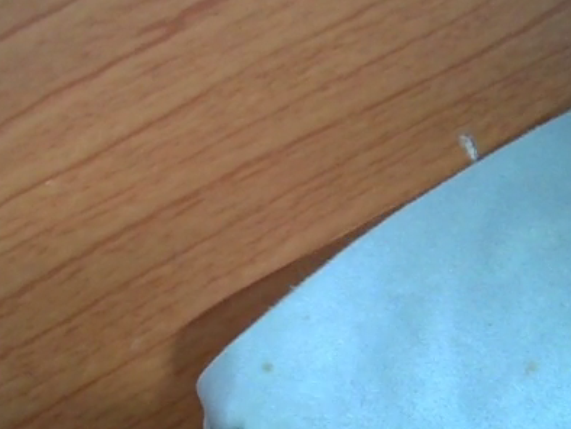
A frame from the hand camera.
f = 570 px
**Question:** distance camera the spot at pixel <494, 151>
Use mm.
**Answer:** ~119 mm

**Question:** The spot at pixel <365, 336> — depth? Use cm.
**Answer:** ~10.5 cm

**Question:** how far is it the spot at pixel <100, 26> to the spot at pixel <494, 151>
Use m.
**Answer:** ~0.079 m

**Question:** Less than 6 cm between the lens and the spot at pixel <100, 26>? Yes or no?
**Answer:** No

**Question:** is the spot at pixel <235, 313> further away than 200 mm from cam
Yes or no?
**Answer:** No

